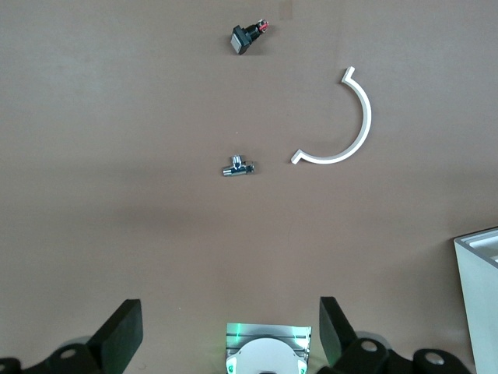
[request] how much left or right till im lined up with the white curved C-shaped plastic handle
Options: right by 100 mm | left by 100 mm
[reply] right by 100 mm
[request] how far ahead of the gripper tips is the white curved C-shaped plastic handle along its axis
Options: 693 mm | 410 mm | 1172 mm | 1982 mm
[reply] 410 mm
